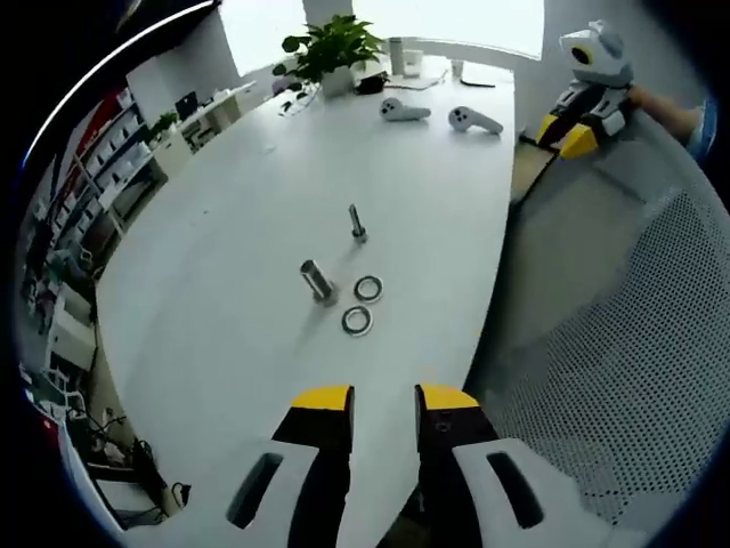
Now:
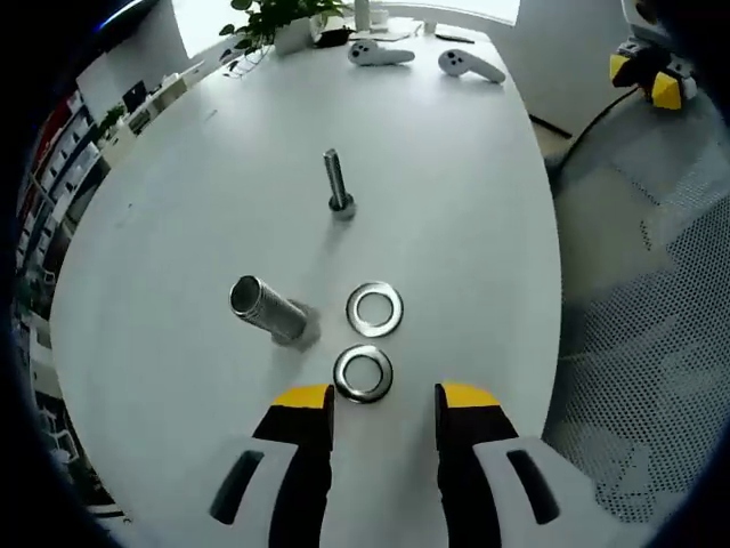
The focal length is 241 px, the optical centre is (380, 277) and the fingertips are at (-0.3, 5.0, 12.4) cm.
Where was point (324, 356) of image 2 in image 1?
[338, 311]
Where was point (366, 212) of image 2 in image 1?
[375, 241]
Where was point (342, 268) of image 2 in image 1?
[355, 269]
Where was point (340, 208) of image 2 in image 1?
[358, 235]
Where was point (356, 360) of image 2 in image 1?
[355, 314]
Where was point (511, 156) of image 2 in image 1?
[485, 207]
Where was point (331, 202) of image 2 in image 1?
[353, 232]
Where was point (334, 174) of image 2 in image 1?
[354, 218]
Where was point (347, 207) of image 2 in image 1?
[362, 235]
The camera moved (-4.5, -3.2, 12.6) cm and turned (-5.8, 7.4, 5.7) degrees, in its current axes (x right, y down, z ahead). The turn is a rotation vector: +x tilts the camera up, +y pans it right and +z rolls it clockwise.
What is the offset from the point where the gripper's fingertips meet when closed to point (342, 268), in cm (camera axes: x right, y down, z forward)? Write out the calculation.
In image 1: (355, 269)
Lens distortion: small
With the camera's turn undone = (355, 269) rotated by (5.8, -7.4, -5.7) degrees = (321, 248)
Shift in x = 321 - 342 = -21 px
Pixels from centre = 321 - 380 = -59 px
Depth = (focal length * move right - pixels from centre * move ahead) / shift = (241 * (-4.5) - (-59) * 12.6) / (-21) = (-1084.5 - (-743.4)) / (-21) = -341.1 / (-21) = 16.2 cm
Right of the camera = (x - centre x) * depth / focal length = (342 - 380) * 16.2 / 241 = -2.6 cm
Down from the camera = (y - centre y) * depth / focal length = (268 - 277) * 16.2 / 241 = -0.6 cm
Offset = (right, down, depth) - fingertips = (-2.6, -0.6, 16.2) - (-0.3, 5.0, 12.4) = (-2.3, -5.6, 3.8) cm
Between the fingers? no
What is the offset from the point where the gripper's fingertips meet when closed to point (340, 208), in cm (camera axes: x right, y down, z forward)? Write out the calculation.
In image 1: (358, 235)
Lens distortion: too large to triangulate
Depth ~ 17.0 cm
Right of the camera ~ -2.9 cm
Down from the camera ~ -5.0 cm
Offset = (right, down, depth) - fingertips = (-2.9, -5.0, 17.0) - (-0.3, 5.0, 12.4) = (-2.6, -10.0, 4.6) cm
Between the fingers? no
